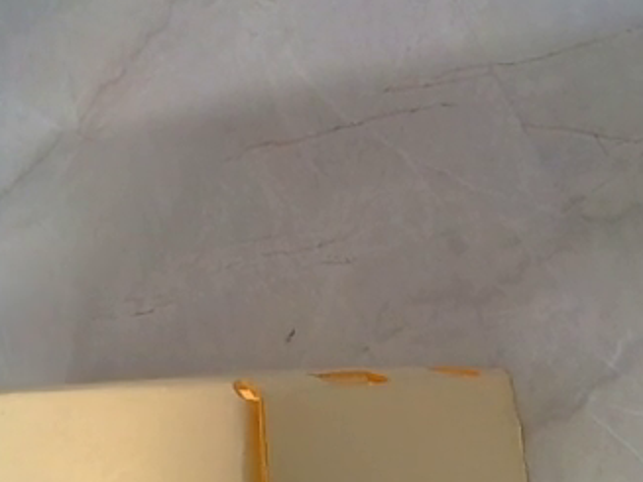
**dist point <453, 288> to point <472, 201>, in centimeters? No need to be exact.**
Roughly 2 centimeters.

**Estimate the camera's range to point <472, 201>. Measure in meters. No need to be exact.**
It's about 0.19 meters away.

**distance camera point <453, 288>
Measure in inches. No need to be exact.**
Roughly 7 inches.

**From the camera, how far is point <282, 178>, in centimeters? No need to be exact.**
22 centimeters, roughly.

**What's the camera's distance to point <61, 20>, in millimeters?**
282 millimeters, roughly.

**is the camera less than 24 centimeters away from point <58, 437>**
yes

